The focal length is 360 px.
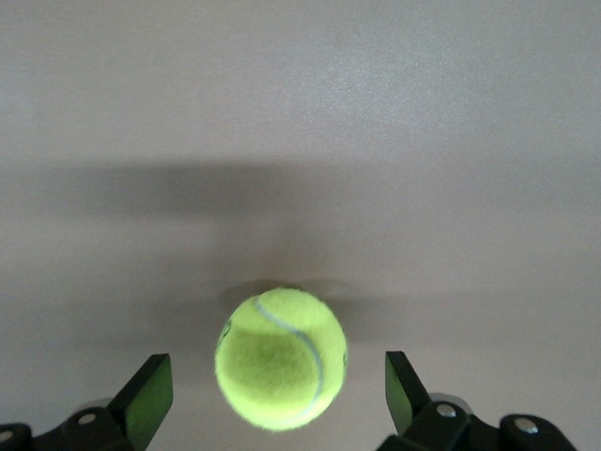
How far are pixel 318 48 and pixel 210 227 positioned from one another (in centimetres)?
10.8

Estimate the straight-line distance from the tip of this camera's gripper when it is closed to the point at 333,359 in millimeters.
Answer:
27

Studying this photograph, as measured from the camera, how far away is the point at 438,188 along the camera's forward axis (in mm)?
197

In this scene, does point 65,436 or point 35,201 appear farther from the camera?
point 35,201

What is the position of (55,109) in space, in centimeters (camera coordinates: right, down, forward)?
(-12.5, -6.0, 18.3)

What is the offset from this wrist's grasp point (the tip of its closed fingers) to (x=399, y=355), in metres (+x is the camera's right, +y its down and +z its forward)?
(0.049, -0.009, -0.021)

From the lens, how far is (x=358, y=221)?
0.657 ft

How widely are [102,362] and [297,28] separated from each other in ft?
0.71

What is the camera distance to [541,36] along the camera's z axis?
180 mm

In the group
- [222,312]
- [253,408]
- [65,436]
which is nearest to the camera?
[65,436]

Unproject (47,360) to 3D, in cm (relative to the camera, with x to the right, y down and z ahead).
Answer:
(-15.3, 8.0, 21.5)

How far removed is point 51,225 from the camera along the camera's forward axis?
19.7 centimetres

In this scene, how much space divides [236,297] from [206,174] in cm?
7.2

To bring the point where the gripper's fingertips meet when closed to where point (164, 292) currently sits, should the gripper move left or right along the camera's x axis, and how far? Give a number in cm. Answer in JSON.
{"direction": "left", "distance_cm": 6.8}

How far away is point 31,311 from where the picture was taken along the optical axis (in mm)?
208

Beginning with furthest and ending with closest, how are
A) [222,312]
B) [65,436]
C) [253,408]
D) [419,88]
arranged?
[222,312] > [419,88] > [253,408] > [65,436]

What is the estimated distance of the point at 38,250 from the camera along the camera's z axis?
200mm

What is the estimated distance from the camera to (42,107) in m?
0.18

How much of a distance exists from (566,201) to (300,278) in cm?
15.4

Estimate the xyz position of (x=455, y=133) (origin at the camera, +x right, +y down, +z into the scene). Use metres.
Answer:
(0.081, -0.049, 0.190)

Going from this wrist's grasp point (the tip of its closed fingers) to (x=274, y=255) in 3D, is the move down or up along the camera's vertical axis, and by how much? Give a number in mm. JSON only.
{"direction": "up", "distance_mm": 44}

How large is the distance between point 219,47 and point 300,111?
5.0 centimetres

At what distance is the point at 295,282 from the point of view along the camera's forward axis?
20.8 centimetres

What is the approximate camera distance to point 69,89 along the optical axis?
181 millimetres

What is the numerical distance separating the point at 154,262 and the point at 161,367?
7.8 cm

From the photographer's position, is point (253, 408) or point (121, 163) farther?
point (121, 163)

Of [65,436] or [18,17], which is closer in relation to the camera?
[65,436]
